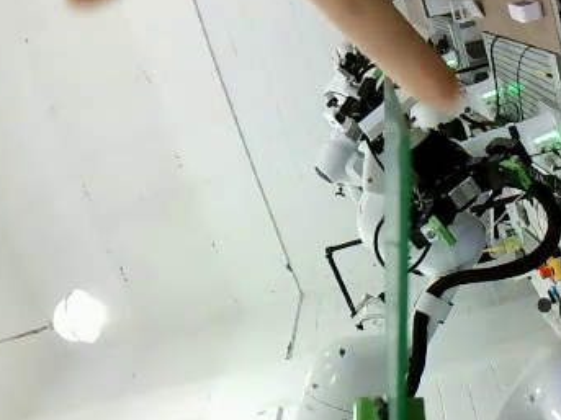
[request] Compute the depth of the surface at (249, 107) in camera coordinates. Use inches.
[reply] 194.3
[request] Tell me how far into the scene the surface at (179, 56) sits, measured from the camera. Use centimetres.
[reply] 480.7
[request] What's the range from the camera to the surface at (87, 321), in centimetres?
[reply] 354.6
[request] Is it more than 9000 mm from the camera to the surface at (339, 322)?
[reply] no
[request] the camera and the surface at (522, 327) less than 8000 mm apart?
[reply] yes
